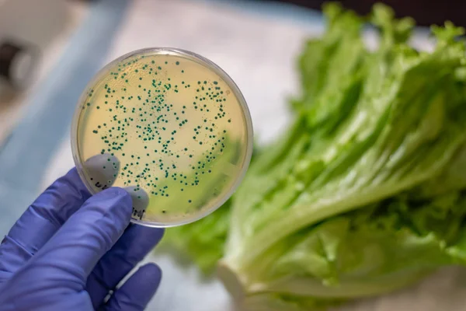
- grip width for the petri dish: 9.2 cm.
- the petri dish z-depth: 34.0 cm.
